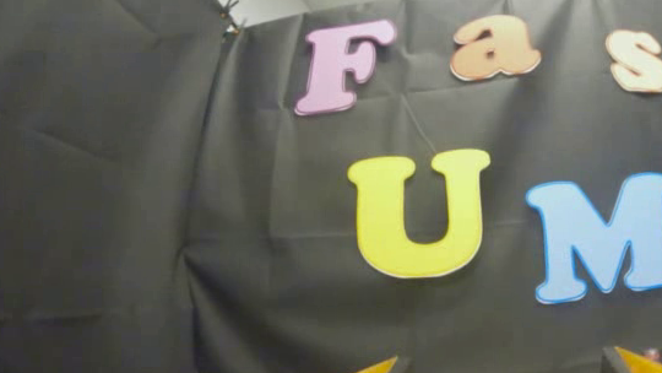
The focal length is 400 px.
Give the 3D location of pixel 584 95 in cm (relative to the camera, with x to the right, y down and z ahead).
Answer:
(65.0, -28.9, 85.1)

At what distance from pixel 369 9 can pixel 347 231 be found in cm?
89.3

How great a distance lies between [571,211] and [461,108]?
1.393 ft

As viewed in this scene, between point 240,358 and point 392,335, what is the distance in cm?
45.7

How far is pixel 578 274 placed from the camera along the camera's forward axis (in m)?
0.72

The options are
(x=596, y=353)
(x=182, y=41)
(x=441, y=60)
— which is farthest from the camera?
(x=182, y=41)

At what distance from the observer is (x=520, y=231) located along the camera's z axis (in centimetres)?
80.5

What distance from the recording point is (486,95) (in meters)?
0.96

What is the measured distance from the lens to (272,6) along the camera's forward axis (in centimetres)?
253.5

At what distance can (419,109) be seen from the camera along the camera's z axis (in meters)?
1.02

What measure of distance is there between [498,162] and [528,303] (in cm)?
39.5

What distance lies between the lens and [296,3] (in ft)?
9.33

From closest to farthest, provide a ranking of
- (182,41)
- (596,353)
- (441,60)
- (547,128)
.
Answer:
(596,353)
(547,128)
(441,60)
(182,41)

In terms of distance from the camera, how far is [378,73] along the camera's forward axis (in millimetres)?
1128

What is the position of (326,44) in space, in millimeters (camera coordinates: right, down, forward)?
(-47, -529, 1253)

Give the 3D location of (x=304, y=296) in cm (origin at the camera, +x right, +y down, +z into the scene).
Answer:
(-8.2, 30.4, 95.6)

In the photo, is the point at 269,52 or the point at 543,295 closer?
the point at 543,295

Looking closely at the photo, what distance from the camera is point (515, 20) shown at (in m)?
1.03

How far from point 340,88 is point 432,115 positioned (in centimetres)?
31.1

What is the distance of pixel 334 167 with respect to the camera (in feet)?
3.43

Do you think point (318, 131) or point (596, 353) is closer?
point (596, 353)

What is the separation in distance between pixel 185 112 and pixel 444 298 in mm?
1006

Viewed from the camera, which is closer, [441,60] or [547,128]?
[547,128]
